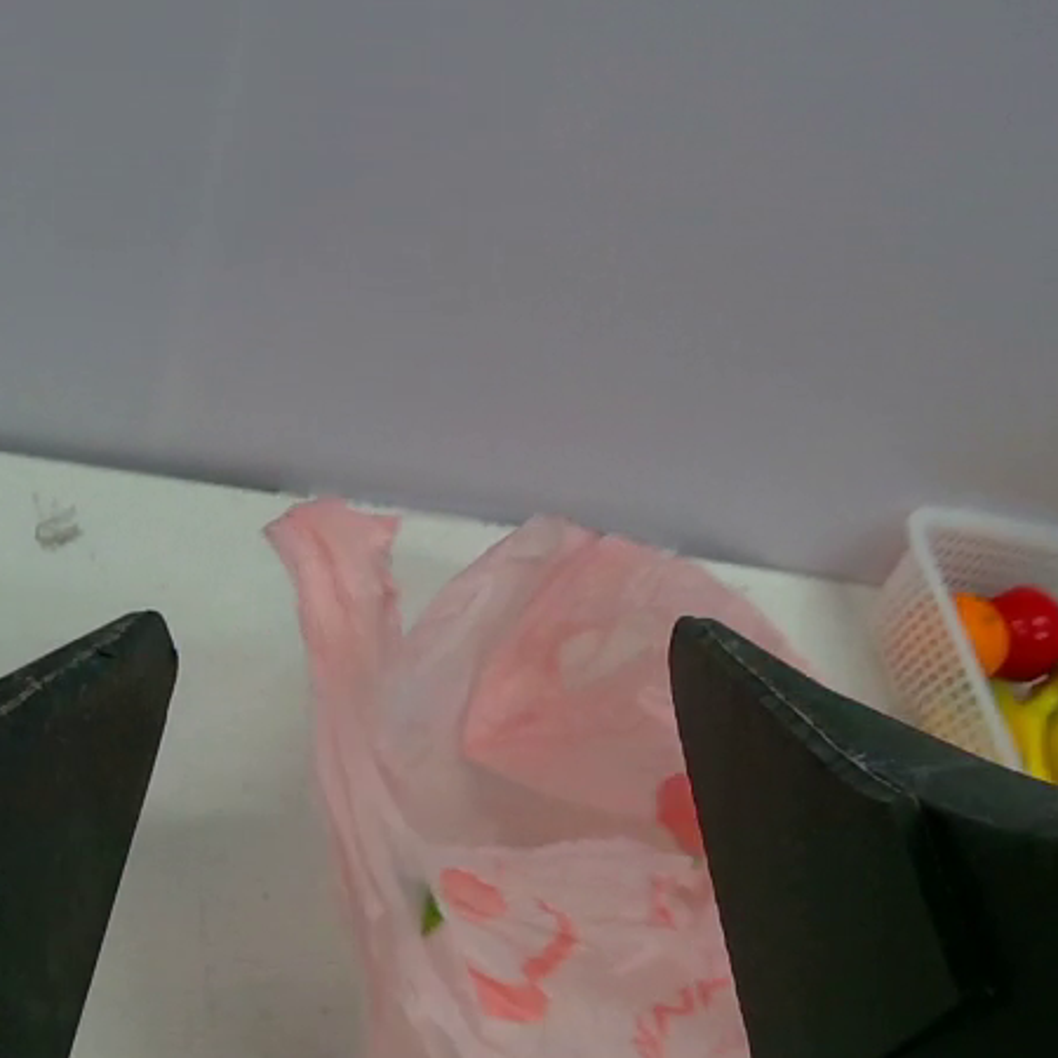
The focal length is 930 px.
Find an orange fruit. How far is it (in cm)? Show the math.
Position in the image: (981, 621)
Opposite edges: (970, 595), (1001, 661)
Size in the image = √((1001 − 970)² + (661 − 595)²) = 73 px
Physical size ≈ 5.4 cm
Depth = focal length × physical size ÷ size in the image = 930 × 5.4 ÷ 73 = 68.8 cm
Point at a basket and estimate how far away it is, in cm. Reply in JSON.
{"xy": [962, 551], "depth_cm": 73.3}
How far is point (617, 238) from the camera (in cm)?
48.2
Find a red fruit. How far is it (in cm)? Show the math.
Position in the image: (1035, 619)
Opposite edges: (1032, 588), (1035, 677)
Size in the image = √((1035 − 1032)² + (677 − 588)²) = 89 px
Physical size ≈ 7.2 cm
Depth = focal length × physical size ÷ size in the image = 930 × 7.2 ÷ 89 = 75.2 cm
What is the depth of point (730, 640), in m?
0.130
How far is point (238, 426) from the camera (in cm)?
57.8
